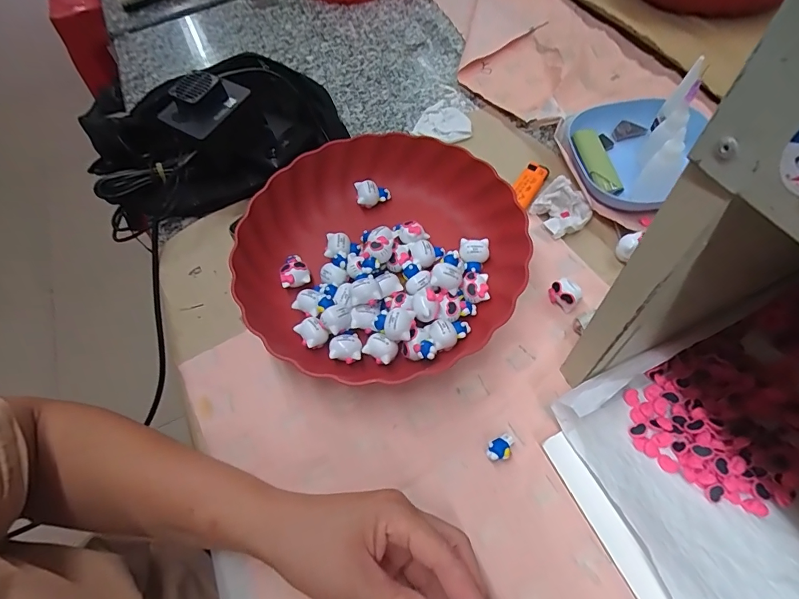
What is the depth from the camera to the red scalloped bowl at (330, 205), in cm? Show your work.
Opposite edges: (229, 254), (533, 254)
Real span across the view ~ 27.1 cm
Span in the image = 533 - 229 = 304 px
Focal length ~ 430 px
Distance from the camera = focal length * real span / span in the image = 430 * 27.1 / 304 = 38.3 cm
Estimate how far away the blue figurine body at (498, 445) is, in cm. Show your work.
Opposite edges: (504, 433), (504, 460)
Real span across the view ~ 1.9 cm
Span in the image = 460 - 433 = 27 px
Distance from the camera = focal length * real span / span in the image = 430 * 1.9 / 27 = 30.3 cm
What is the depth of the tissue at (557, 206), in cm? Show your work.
Opposite edges: (543, 188), (580, 229)
Real span across the view ~ 5.2 cm
Span in the image = sqrt((580 - 543)**2 + (229 - 188)**2) = 55 px
Distance from the camera = focal length * real span / span in the image = 430 * 5.2 / 55 = 40.7 cm
